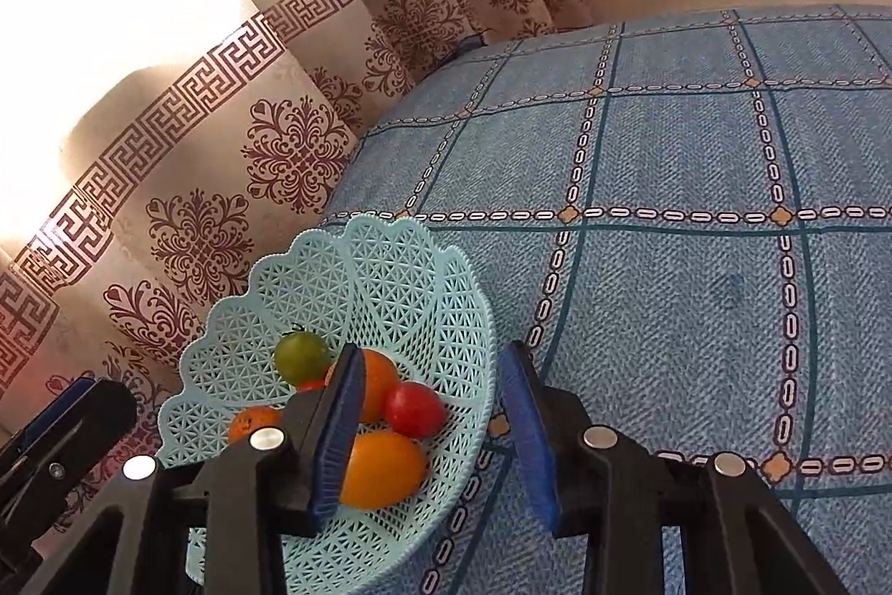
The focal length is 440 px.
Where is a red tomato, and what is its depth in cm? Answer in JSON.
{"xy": [413, 409], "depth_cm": 18.8}
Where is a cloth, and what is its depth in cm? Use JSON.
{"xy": [689, 271], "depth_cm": 19.4}
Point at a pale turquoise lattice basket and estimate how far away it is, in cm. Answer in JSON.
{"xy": [431, 314], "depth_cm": 23.4}
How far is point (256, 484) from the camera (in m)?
0.064
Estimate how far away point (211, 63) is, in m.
0.347
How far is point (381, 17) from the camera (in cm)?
56.1
